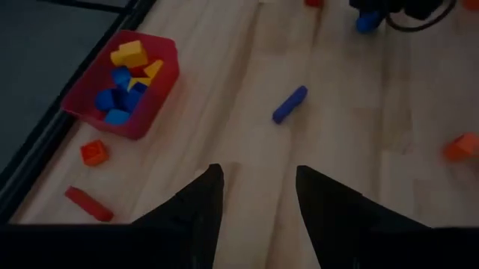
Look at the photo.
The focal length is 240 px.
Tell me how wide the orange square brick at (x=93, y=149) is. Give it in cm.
3.8 centimetres
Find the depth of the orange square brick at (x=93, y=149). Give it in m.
0.391 metres
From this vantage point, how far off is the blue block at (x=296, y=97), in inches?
16.1 inches
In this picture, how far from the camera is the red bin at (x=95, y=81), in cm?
42.4 centimetres
